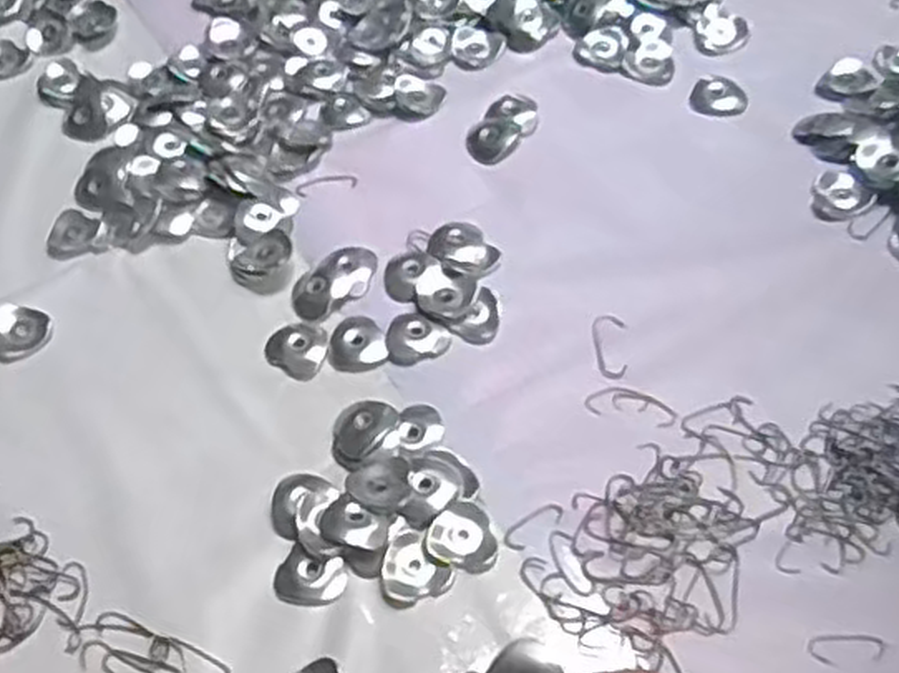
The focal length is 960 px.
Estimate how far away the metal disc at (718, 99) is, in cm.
64.8
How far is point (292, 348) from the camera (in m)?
0.56
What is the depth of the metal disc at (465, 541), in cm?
49.7
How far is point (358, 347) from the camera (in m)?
0.56
